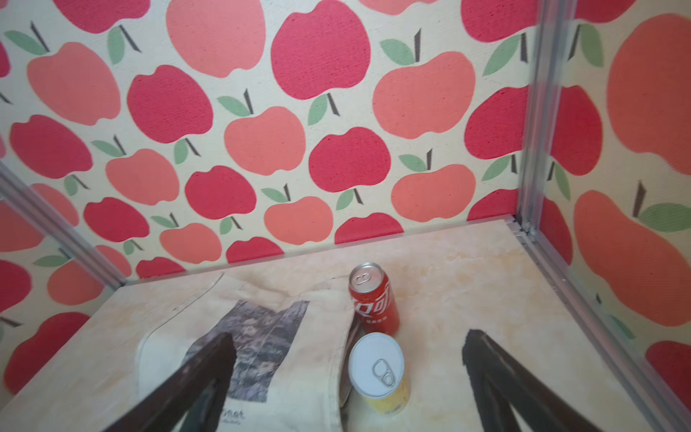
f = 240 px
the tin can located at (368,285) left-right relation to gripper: right
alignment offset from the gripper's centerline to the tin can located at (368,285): right 2.8 centimeters and down 16.2 centimeters
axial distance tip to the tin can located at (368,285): 20.4 centimeters
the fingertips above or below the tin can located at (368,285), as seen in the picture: below
